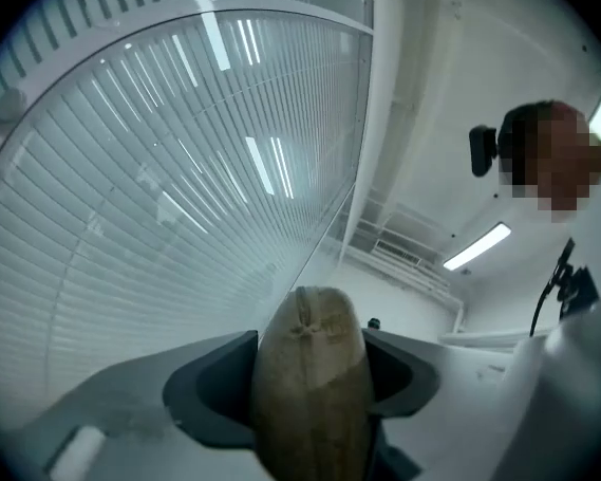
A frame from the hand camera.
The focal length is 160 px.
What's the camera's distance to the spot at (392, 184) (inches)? Approximately 89.2 in.
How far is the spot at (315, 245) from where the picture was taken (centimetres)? Approximately 110.1 cm.
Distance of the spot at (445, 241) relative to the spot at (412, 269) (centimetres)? Approximately 80.6 cm.
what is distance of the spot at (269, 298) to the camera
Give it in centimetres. Approximately 79.7 cm.
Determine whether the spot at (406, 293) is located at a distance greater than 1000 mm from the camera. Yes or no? Yes.
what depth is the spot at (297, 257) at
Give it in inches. Approximately 35.8 in.
